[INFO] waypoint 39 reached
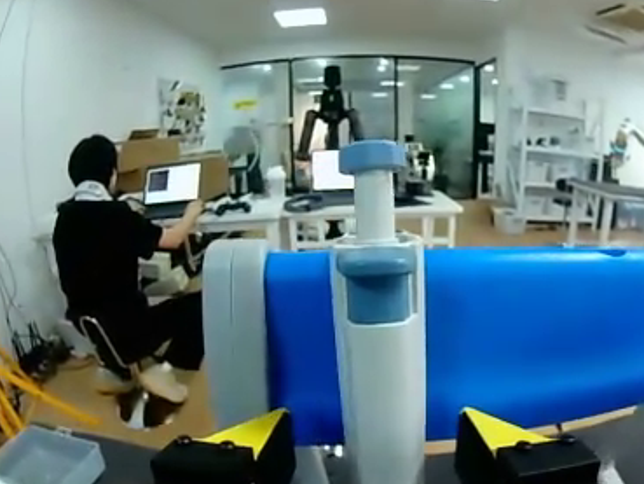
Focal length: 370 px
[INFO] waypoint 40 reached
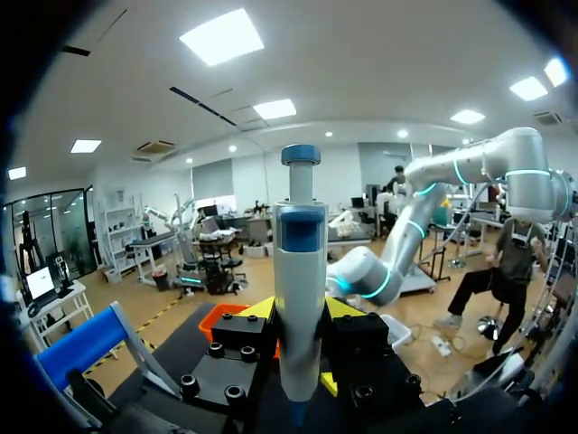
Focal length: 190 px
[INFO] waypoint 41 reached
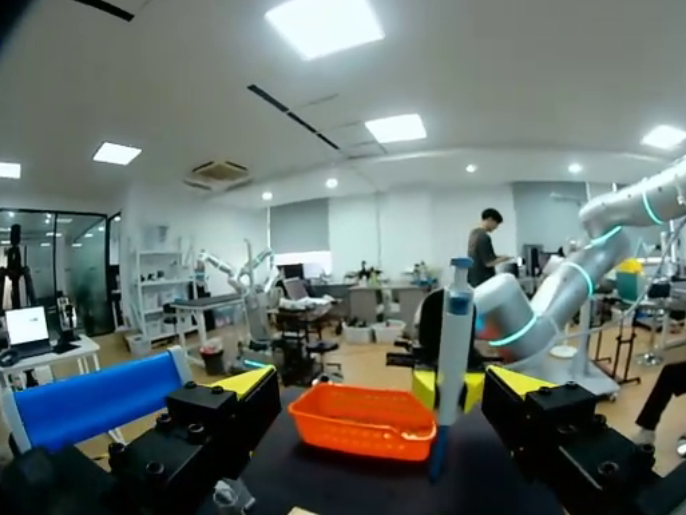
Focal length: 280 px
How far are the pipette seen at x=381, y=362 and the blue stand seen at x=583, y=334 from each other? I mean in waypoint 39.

0.08 m

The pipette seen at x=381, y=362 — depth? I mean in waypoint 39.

0.09 m

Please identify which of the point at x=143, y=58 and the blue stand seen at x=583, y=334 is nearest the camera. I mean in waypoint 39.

the blue stand seen at x=583, y=334

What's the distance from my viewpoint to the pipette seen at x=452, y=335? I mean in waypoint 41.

0.20 m

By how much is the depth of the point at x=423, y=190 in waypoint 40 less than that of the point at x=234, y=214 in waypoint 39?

1.15 m

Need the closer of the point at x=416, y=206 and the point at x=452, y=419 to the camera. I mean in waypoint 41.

the point at x=452, y=419

